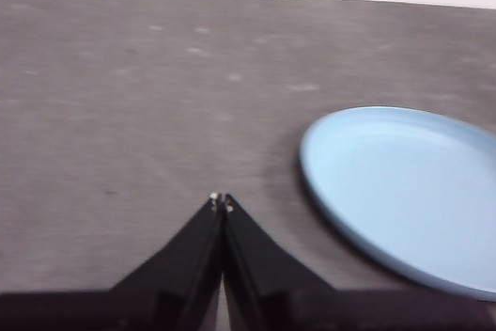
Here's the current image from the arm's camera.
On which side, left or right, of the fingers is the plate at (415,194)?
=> right
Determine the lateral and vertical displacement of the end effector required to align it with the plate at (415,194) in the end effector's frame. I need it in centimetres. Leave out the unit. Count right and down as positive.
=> (15.3, 9.9)
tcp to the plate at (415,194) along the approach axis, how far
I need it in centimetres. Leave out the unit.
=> 18.2
